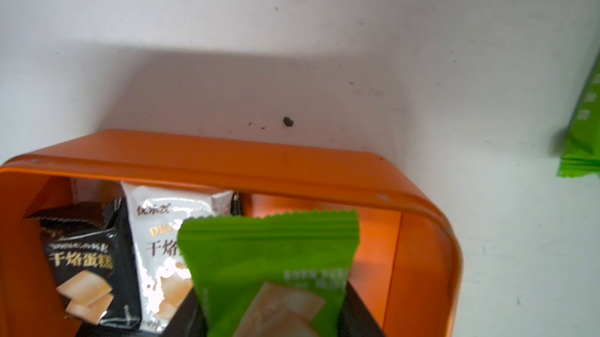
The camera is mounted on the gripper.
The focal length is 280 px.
The black packet at (86, 233) is roughly 4.2 cm across.
Lengthwise, the black packet at (86, 233) comes in at around 6.1 cm.
